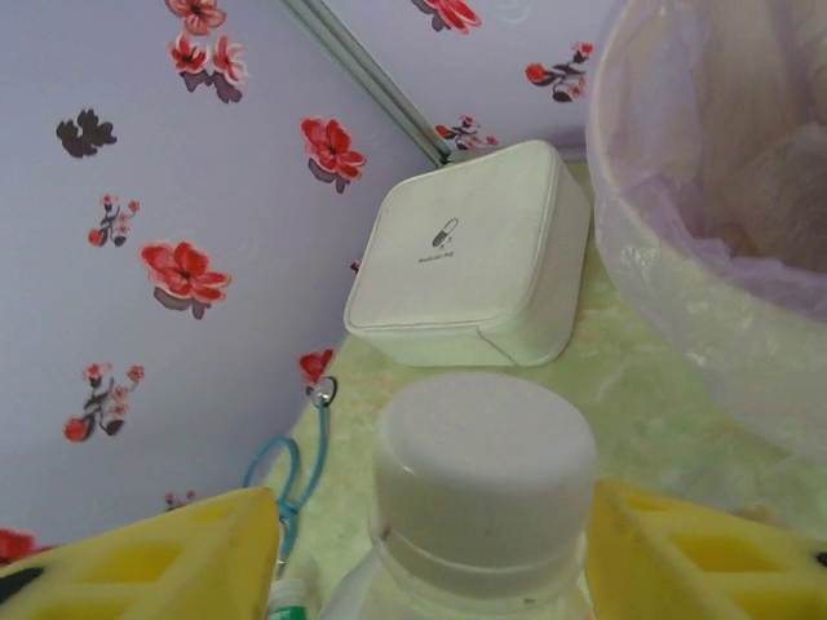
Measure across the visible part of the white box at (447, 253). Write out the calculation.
Actual size: about 26.3 cm
Opposite edges: (365, 253), (583, 253)
Apparent size = 583 - 365 = 218 px
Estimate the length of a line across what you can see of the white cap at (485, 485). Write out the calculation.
Actual size: about 3.6 cm
Opposite edges: (375, 473), (590, 498)
Apparent size = sqrt((590 - 375)^2 + (498 - 473)^2) = 216 px
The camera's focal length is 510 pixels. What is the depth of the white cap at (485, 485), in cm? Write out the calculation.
Depth = focal length * actual size / apparent size = 510 * 3.6 / 216 = 8.5 cm
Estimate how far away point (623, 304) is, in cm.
48.8
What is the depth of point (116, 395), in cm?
63.4
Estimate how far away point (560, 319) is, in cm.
49.0
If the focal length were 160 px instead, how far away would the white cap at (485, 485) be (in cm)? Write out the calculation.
Depth = focal length * actual size / apparent size = 160 * 3.6 / 216 = 2.7 cm
